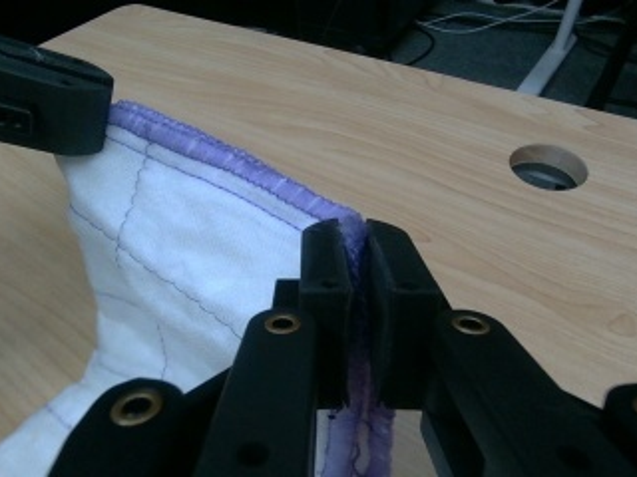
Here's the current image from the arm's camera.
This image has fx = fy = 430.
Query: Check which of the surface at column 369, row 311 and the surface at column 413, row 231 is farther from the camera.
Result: The surface at column 413, row 231.
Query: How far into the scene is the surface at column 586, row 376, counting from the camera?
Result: 20.3 cm.
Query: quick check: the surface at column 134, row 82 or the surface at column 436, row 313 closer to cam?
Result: The surface at column 436, row 313.
